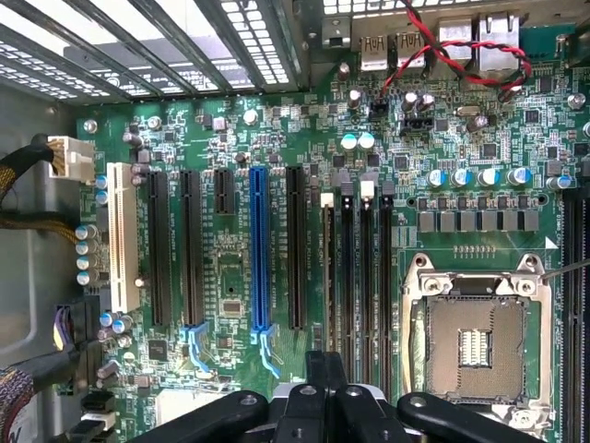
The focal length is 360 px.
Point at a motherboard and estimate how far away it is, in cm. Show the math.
Pixel: (383, 231)
Opposite edges: (81, 234), (582, 234)
Size in the image = 582 - 81 = 501 px
Actual size ≈ 27.6 cm
Distance = focal length * actual size / size in the image = 360 * 27.6 / 501 = 19.8 cm
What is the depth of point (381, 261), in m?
0.200
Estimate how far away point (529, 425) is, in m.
0.190
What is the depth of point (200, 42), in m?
0.150
